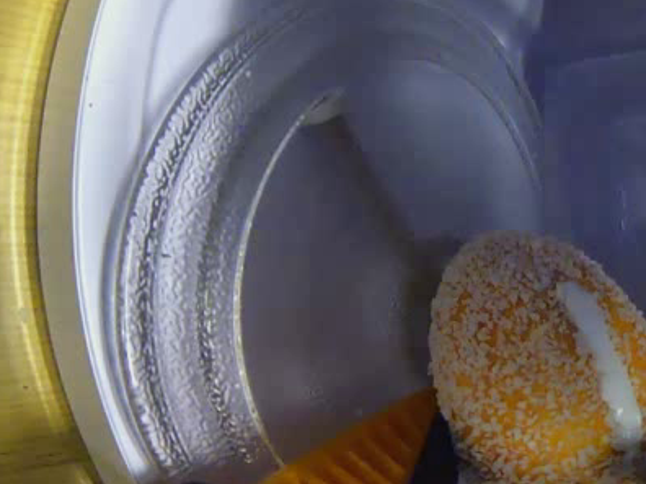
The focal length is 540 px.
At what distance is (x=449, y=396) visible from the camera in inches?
4.93

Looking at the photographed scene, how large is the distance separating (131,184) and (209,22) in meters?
0.05

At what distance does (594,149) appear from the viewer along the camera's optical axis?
0.35 m

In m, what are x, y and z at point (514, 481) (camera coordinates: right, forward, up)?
(0.039, 0.110, -0.068)

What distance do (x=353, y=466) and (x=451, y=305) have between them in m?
0.05

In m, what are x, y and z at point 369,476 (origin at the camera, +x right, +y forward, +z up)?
(0.005, 0.107, -0.059)

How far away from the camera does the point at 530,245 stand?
125 millimetres

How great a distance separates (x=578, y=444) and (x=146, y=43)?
5.43 inches

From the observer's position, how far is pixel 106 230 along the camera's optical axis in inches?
4.07

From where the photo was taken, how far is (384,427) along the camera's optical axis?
0.13m

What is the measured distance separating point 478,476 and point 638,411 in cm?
4.6

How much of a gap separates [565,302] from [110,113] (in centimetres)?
10.9

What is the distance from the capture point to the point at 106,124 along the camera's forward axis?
100mm

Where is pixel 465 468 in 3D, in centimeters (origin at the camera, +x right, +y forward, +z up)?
(3.1, 12.2, -6.8)

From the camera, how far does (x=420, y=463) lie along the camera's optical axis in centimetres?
11.1

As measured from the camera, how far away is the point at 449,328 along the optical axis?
0.419 ft

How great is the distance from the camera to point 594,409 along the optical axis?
9.8 centimetres
